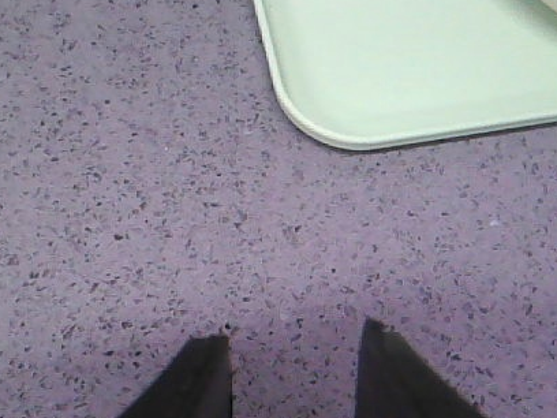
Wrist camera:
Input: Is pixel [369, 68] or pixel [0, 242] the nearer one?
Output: pixel [0, 242]
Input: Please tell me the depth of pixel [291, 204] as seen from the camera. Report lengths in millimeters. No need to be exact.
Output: approximately 260 millimeters
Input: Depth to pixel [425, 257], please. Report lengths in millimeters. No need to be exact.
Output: approximately 253 millimeters
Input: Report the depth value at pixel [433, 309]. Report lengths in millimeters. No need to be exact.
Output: approximately 243 millimeters
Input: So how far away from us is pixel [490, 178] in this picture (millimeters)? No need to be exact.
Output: approximately 270 millimeters
